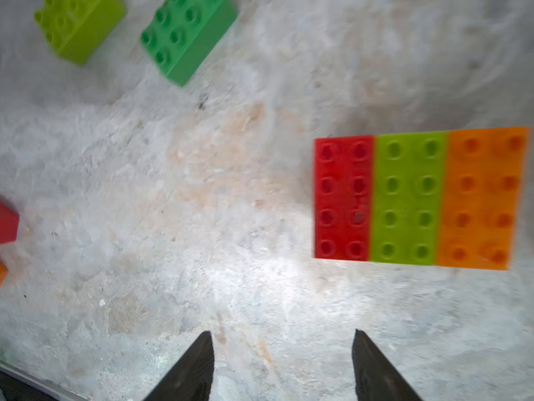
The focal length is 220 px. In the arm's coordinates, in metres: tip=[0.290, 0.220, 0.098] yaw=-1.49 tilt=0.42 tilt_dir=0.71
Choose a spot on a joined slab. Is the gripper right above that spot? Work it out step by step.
Joined slab: at (412, 197)
Where the gripper would land: (309, 266)
Gap right in the picture ≈ 0.058 m
Gap up in the picture ≈ 0.056 m
Picture right, in the arm's axes = (cos(yaw), sin(yaw)) = (cos(-1.49), sin(-1.49)) = (0.081, -0.997)
Picture up, in the arm's axes = (-sin(yaw), cos(yaw)) = (0.997, 0.081)
Move = gap right × picture right + gap up × picture up = 0.058 × (0.081, -0.997) + 0.056 × (0.997, 0.081) = (0.061, -0.053) m
Target = tip + move = (0.290, 0.220) + (0.061, -0.053) = (0.351, 0.167) m
Length of the move = √(0.061² + (-0.053)²) = 0.081 m
Lined up (within 0.02 m)? 0.081 ≥ 0.02, so no
